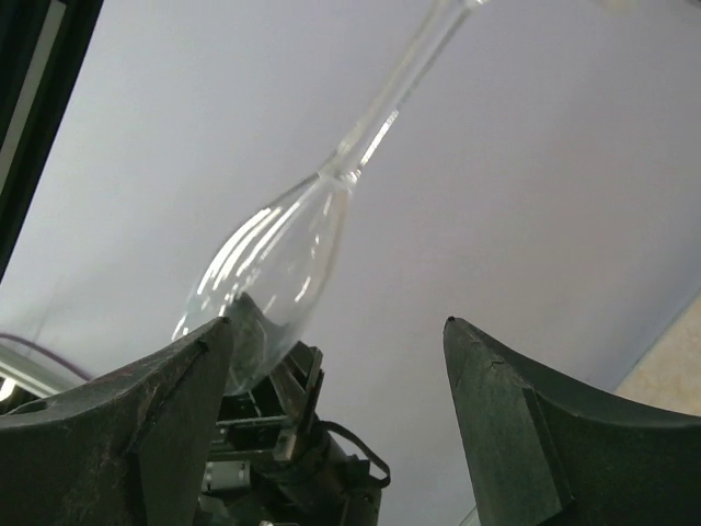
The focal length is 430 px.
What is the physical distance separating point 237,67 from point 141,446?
631 mm

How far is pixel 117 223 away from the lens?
27.15 inches

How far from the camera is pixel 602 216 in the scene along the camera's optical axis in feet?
2.063

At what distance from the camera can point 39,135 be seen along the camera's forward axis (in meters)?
2.044

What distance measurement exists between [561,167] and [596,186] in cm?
6.0

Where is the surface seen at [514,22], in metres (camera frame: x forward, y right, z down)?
(0.572, 0.221, -0.329)

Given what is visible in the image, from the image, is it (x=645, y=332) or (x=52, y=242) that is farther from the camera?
(x=52, y=242)

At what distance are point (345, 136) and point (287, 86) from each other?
10.9cm

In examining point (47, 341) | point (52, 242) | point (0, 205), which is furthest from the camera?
point (0, 205)

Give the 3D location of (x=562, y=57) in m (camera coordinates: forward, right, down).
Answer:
(0.578, 0.289, -0.285)

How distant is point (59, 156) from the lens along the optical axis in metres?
0.668

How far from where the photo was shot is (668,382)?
55.2 centimetres

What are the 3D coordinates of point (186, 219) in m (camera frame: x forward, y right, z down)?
(0.678, -0.259, -0.074)

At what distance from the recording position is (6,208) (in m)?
2.156

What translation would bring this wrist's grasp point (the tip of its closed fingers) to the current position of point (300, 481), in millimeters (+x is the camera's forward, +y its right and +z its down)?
(161, -32, 136)

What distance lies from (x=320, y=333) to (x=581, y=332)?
41.8 cm

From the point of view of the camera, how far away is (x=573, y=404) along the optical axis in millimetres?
75

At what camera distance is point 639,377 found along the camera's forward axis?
1.972 feet

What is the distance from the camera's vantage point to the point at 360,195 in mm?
648

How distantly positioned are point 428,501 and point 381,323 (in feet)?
1.185

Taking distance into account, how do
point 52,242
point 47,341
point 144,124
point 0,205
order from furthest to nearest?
point 0,205, point 47,341, point 52,242, point 144,124

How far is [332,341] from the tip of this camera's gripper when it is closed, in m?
0.576

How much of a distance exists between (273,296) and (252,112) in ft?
1.679

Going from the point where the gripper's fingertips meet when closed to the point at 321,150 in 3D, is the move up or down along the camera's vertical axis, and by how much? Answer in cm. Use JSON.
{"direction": "up", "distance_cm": 19.1}

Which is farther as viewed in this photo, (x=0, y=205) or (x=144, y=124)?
(x=0, y=205)

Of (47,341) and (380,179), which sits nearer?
(380,179)

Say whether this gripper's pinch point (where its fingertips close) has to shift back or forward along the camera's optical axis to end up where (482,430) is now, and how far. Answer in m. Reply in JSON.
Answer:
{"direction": "back", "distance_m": 0.039}
